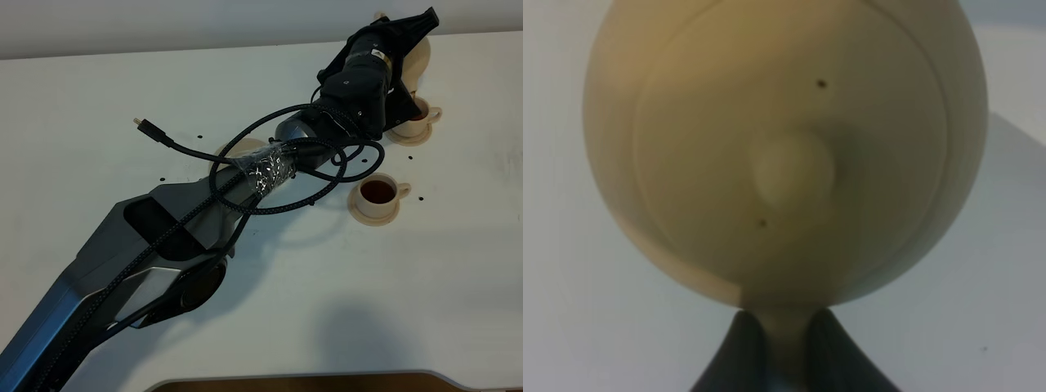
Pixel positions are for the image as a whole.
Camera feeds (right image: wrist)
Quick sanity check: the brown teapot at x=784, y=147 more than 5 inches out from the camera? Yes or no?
No.
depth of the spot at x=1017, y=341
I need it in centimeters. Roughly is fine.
About 27 centimeters.
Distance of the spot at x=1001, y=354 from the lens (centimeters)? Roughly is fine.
About 27 centimeters.
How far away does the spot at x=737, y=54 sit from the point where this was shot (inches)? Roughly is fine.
About 3 inches.
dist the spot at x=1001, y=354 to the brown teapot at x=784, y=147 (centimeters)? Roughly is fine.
About 24 centimeters.
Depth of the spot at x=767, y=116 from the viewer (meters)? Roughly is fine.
About 0.09 meters.
